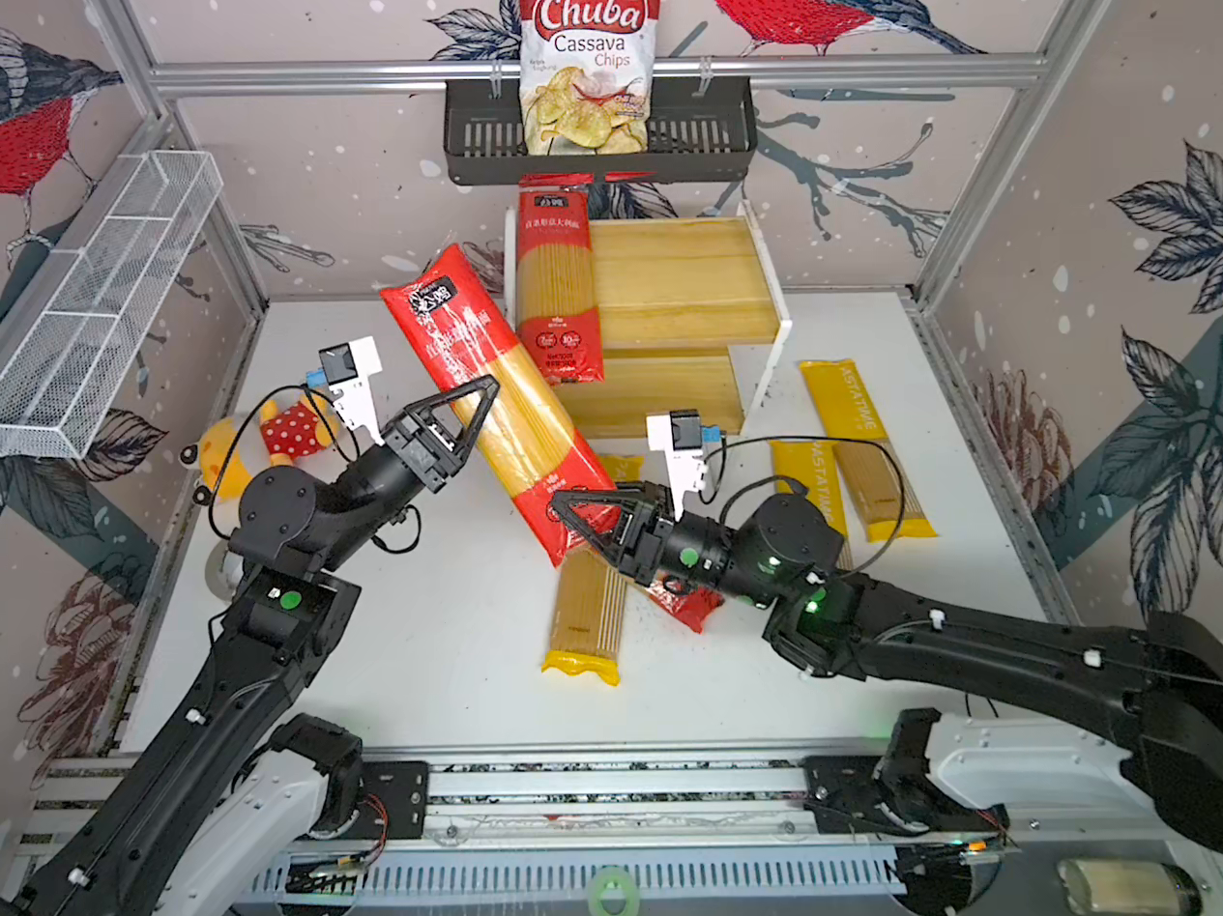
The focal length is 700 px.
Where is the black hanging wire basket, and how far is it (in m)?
(703, 130), 0.959 m
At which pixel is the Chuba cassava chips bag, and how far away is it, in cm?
(588, 26), 85.7 cm
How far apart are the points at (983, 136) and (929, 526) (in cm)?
58.0
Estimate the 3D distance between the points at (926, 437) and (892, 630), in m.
0.597
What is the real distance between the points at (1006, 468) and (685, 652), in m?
0.596
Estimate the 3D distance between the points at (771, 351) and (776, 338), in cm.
1.9
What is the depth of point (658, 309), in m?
0.761
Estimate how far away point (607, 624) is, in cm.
84.8
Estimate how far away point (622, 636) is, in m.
0.850
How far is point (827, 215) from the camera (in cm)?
117.6
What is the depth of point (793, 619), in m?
0.555
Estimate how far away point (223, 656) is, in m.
0.508
